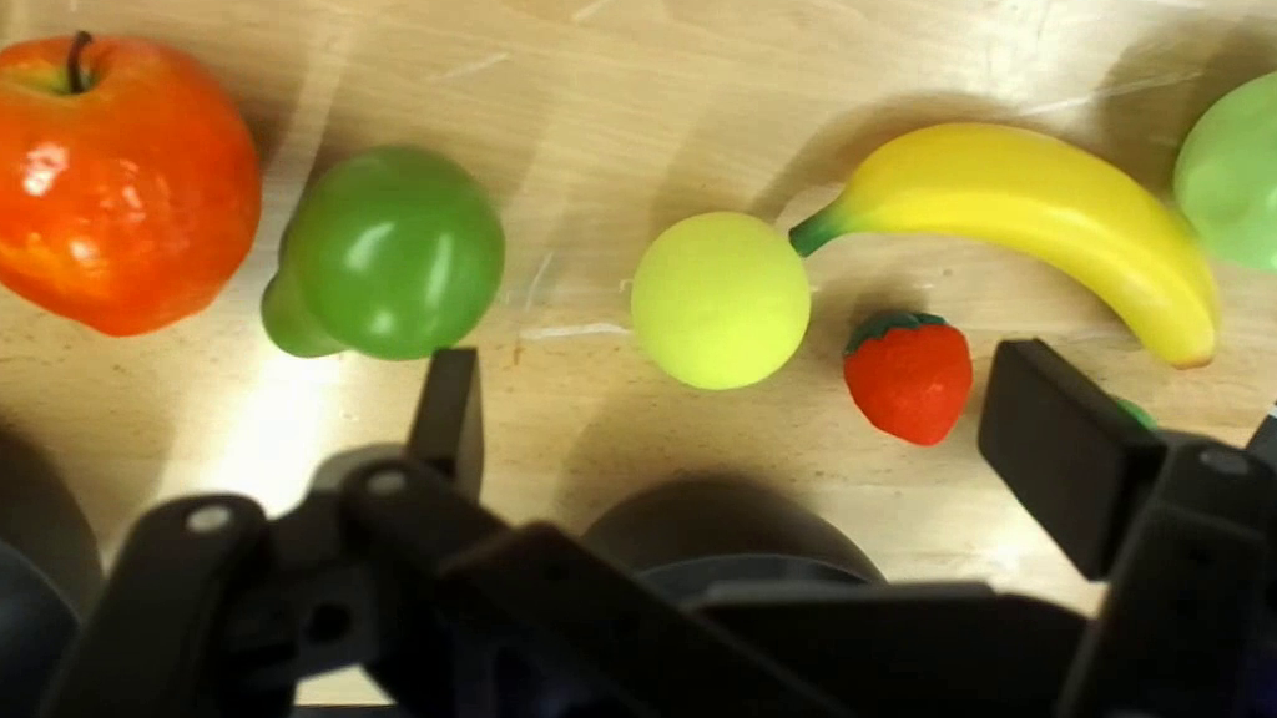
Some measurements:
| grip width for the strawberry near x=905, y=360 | 4.5 cm |
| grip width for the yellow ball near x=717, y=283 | 5.8 cm |
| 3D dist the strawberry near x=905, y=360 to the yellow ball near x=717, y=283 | 8.5 cm |
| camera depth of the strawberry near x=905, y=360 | 32.4 cm |
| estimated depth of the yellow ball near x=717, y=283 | 28.5 cm |
